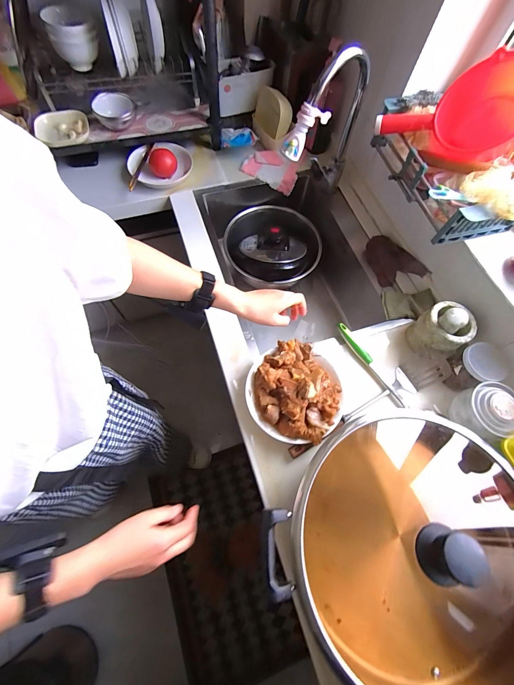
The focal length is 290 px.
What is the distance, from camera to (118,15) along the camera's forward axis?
0.747 metres

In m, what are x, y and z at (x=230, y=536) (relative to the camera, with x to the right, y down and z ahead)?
(-0.119, 0.857, 1.263)

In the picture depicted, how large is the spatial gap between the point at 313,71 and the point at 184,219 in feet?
1.748

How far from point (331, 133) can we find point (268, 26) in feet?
1.063

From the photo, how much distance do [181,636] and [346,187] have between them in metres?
1.750

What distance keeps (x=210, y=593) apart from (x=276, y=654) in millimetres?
314

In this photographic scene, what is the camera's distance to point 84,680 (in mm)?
969

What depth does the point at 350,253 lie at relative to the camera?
3.000 ft

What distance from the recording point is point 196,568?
3.800ft

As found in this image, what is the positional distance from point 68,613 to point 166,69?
6.230ft

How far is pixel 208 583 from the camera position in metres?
1.164

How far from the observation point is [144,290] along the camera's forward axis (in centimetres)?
42.7

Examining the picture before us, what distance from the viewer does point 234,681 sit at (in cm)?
100.8

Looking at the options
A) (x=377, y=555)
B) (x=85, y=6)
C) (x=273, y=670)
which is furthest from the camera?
(x=273, y=670)

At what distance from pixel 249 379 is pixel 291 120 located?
32.06 inches

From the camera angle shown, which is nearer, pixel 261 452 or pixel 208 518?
pixel 261 452

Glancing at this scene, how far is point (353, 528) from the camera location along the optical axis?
491 mm

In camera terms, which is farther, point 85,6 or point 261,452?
point 85,6

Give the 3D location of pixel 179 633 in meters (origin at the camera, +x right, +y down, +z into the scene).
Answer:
(-0.302, 1.132, 1.107)

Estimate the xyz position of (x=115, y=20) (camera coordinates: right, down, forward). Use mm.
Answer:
(-364, -828, 733)

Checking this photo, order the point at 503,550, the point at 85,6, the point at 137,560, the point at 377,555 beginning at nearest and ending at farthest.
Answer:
the point at 137,560 → the point at 377,555 → the point at 503,550 → the point at 85,6

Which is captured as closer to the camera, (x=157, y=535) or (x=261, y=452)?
(x=157, y=535)

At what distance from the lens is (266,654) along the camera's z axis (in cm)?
107.0
